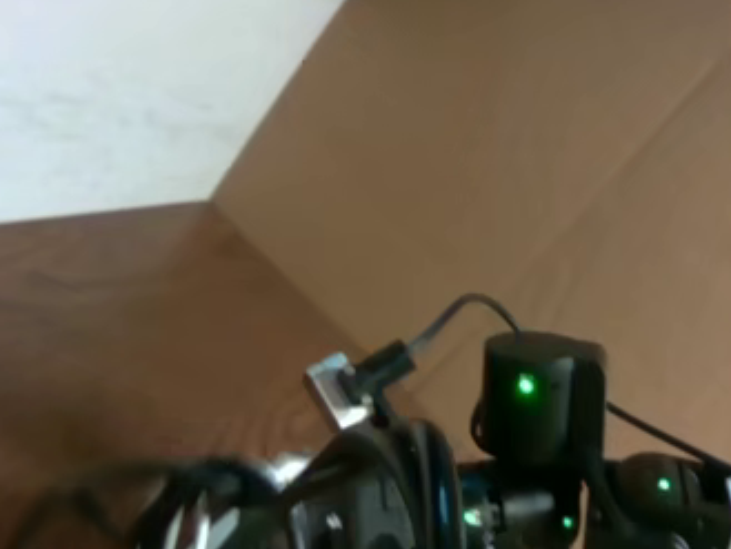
Distance of the point at column 234, row 363 from the lens? Reply in plain English.

About 828 mm.

How far into the scene is the point at column 1, row 445, counting from the camera? Reply in plain English.

Its depth is about 560 mm.

Range to the point at column 703, row 536? Reply in plain English.

It's roughly 345 mm from the lens.

please estimate depth for the point at column 85, row 190
Reply in plain English.

835 mm.

If you stretched a string from the point at column 234, row 363 straight to the point at column 1, row 445, how long would it be? Reply in plain English.

~297 mm

Who's closer to the camera, the point at column 516, row 30 or the point at column 65, row 545? Reply in plain English.

Going with the point at column 65, row 545.

In this picture, how far from the camera is the point at column 394, row 354? Reply in plain English.

Roughly 417 mm.

Let me check the distance from the point at column 65, row 545 to the point at column 394, row 354. Reply in plain English.

It's about 292 mm.

